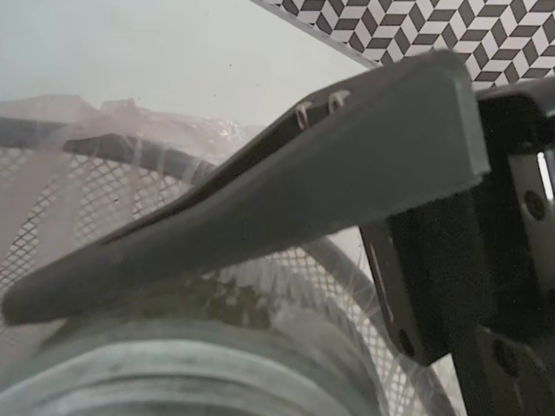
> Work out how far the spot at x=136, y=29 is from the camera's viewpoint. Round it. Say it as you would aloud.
Twenty-two inches
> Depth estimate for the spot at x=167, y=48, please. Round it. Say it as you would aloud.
Twenty-two inches
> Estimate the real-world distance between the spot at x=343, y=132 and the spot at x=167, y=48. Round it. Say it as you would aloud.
Twenty inches
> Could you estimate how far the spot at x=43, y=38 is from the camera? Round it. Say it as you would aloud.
Twenty inches
